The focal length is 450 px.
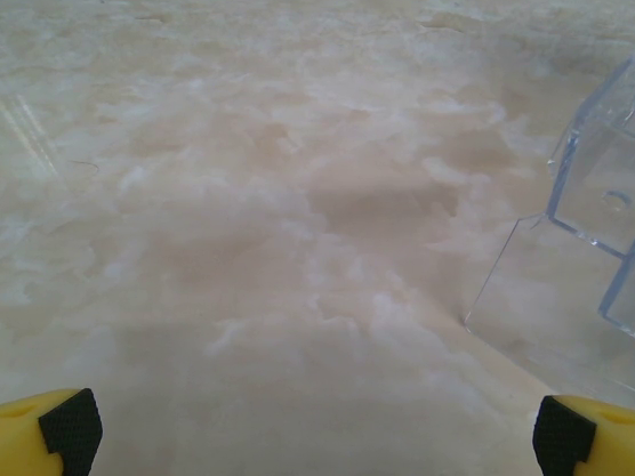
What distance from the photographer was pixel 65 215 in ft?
0.691

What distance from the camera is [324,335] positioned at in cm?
17.1

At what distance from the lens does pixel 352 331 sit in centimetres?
17.2

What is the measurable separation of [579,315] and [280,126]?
0.173m

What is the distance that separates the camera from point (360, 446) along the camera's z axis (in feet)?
0.476

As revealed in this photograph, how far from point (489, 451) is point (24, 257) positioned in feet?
0.661

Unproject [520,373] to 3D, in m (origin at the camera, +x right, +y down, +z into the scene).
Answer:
(0.073, 0.049, 0.160)

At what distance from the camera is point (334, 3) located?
1.141 ft

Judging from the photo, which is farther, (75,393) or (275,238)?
(275,238)

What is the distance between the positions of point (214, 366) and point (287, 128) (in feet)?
0.462

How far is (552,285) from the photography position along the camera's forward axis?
18.5 centimetres

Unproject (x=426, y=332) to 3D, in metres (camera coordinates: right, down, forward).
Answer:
(0.042, 0.036, 0.171)

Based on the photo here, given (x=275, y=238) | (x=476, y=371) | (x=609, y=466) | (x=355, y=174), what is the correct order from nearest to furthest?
(x=609, y=466) < (x=476, y=371) < (x=275, y=238) < (x=355, y=174)

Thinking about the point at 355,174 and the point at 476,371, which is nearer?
the point at 476,371

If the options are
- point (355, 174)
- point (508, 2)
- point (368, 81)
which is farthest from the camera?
point (508, 2)

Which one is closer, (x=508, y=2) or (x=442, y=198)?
(x=442, y=198)

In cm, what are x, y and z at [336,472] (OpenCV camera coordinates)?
(0.6, 7.4, 14.0)

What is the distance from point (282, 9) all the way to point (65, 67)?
159 millimetres

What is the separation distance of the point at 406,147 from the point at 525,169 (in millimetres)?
61

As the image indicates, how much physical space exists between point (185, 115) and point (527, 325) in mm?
207

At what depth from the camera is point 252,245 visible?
19.8 centimetres

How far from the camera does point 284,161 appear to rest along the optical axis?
0.233 meters

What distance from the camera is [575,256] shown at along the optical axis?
0.637ft
